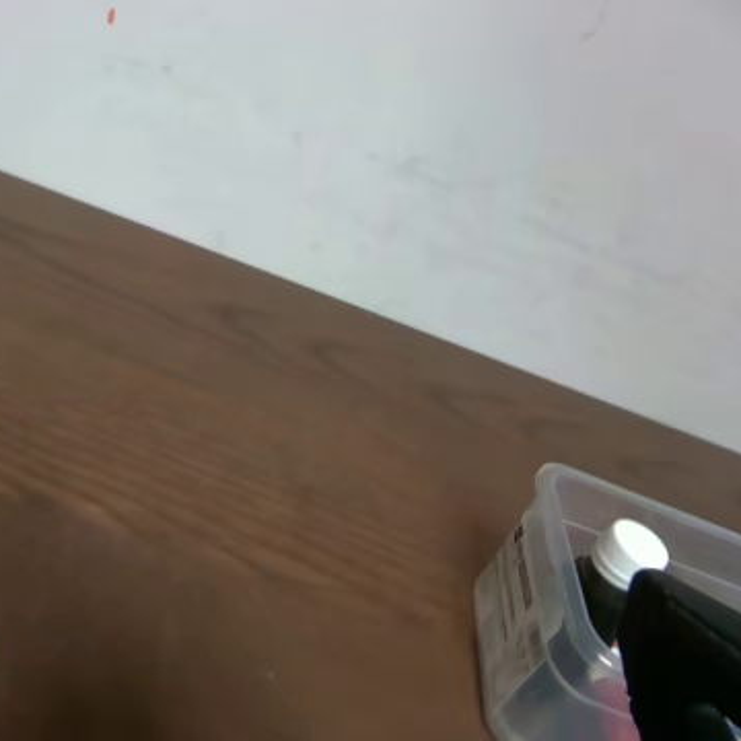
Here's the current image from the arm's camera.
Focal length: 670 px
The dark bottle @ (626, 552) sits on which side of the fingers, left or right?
right

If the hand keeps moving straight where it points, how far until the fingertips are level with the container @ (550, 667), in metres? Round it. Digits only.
0.14

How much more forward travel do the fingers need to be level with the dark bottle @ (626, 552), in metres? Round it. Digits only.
0.17

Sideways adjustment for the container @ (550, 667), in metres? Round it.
0.12 to the right

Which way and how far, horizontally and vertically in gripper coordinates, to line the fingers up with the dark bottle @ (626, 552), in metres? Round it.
0.16 to the right; 0.14 down

